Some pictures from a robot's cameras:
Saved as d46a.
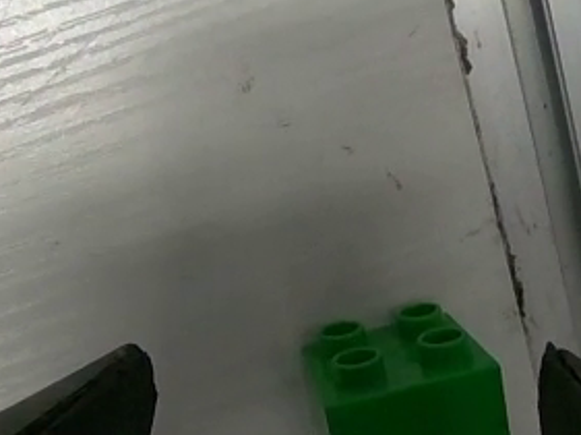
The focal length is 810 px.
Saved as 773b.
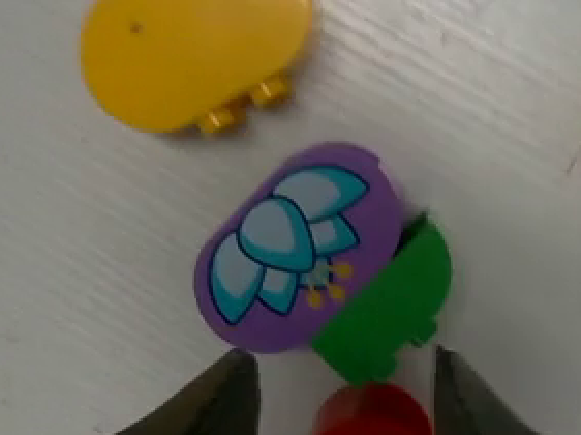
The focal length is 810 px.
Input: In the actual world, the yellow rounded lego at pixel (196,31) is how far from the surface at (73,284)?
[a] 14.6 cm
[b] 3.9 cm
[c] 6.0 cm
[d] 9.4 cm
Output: [d] 9.4 cm
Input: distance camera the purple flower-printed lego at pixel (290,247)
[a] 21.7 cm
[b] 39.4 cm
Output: [a] 21.7 cm
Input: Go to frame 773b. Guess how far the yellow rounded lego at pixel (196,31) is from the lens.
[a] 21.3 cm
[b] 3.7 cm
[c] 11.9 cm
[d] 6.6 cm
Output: [a] 21.3 cm
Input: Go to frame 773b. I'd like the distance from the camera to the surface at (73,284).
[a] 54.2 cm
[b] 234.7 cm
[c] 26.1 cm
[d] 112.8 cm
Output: [c] 26.1 cm
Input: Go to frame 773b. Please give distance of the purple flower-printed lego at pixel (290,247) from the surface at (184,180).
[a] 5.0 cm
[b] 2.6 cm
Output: [a] 5.0 cm
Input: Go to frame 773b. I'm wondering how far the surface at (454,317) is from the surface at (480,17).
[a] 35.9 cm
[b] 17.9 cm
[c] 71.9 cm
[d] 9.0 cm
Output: [d] 9.0 cm
